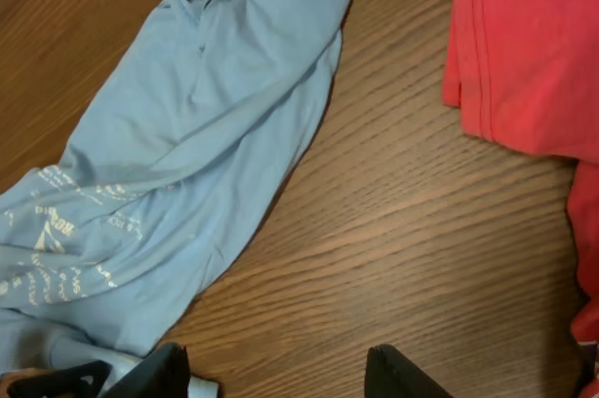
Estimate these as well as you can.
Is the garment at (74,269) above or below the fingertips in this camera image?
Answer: Above.
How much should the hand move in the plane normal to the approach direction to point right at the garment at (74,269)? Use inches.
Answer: Left 7.7 in, then down 5.8 in.
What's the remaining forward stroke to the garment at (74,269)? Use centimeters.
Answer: 27.2 cm.
